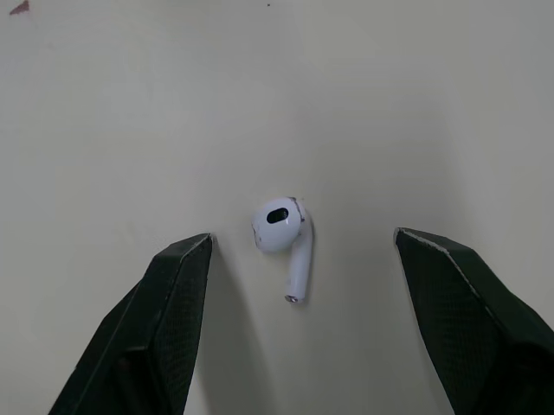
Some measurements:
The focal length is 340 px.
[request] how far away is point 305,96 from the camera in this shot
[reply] Approx. 4 inches.
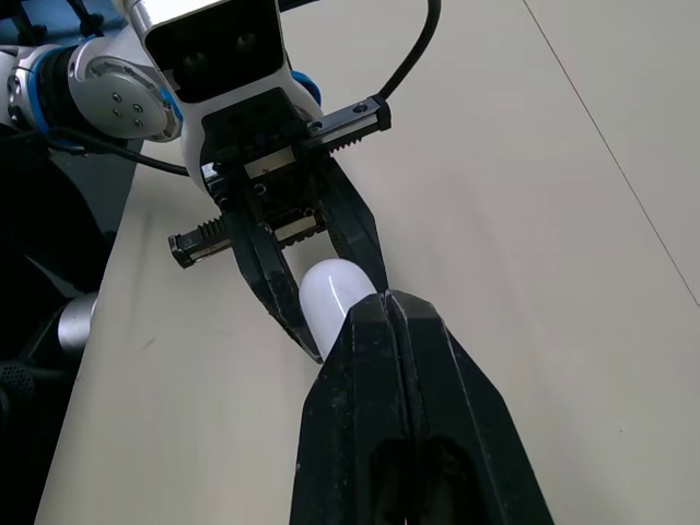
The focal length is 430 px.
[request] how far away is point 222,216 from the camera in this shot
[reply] Approx. 7 inches.
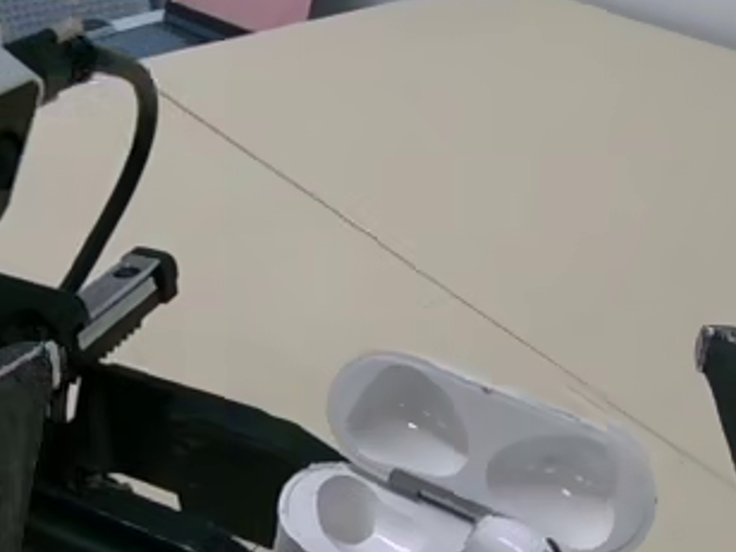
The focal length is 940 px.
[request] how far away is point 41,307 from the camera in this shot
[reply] Approx. 7 inches.
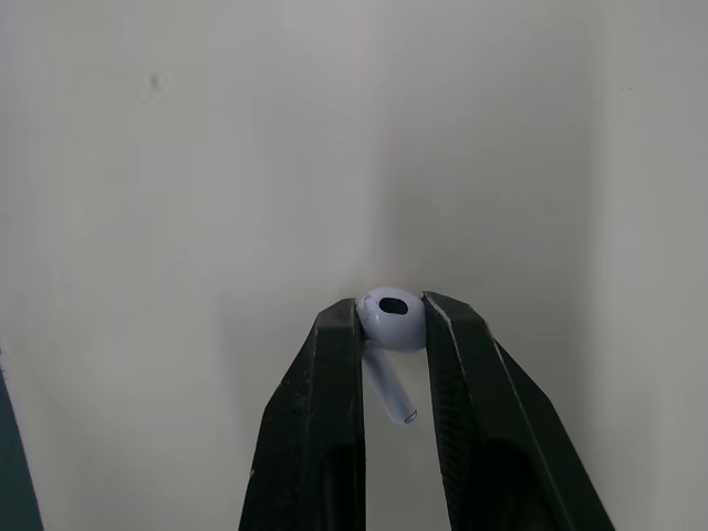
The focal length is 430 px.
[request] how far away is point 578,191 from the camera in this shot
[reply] Approx. 4 inches.
